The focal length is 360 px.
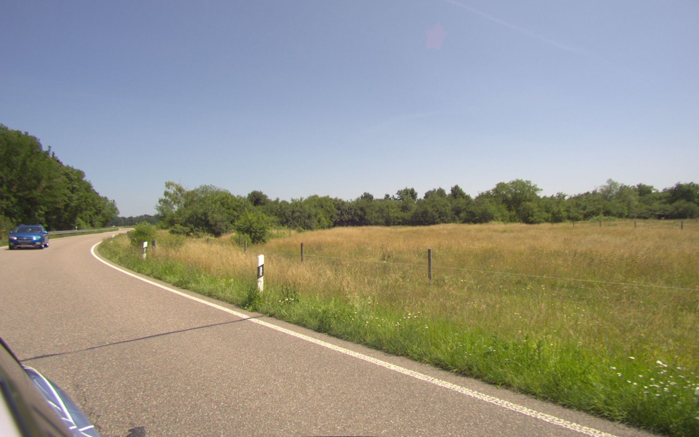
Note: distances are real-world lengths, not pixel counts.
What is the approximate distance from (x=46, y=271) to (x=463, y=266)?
15.3 m

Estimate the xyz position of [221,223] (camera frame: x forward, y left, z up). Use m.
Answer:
(50.40, 16.99, -0.89)

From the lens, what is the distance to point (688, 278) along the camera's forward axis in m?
12.0

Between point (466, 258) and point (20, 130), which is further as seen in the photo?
point (20, 130)

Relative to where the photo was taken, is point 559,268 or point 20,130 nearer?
point 559,268

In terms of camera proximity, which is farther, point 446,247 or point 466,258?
point 446,247

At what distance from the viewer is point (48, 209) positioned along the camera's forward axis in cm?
4997

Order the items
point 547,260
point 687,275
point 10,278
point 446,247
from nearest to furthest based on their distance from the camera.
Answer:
point 10,278 < point 687,275 < point 547,260 < point 446,247

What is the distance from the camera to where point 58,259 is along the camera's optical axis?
15.5m

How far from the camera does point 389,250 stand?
24.7 metres

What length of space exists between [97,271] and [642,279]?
18.4 m

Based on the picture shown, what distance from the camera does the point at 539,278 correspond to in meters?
13.3

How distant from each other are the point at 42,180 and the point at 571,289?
165ft

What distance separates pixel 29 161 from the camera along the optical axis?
38.1 m

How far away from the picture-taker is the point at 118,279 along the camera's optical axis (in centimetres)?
993

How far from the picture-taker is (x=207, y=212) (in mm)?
50220

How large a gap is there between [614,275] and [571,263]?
3.36 metres

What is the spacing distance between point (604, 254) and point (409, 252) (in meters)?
9.45

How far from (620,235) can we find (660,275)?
31.2 meters

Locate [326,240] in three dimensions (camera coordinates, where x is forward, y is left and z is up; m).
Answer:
(29.79, 1.44, -1.86)

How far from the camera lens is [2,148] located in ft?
122

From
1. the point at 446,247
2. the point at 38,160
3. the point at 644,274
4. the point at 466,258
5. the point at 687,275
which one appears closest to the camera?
the point at 687,275

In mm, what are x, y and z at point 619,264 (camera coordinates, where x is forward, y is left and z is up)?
(15317, -11629, -1918)
